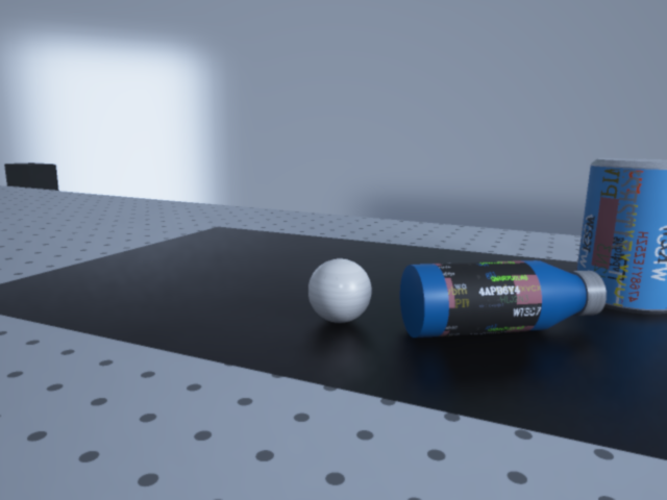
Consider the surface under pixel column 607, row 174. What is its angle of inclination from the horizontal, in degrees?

90

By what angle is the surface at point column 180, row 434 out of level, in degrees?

0

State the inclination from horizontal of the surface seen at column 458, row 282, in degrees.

46

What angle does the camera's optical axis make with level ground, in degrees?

13

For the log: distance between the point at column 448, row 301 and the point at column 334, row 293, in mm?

71

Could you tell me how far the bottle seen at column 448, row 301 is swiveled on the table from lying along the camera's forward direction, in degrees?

79

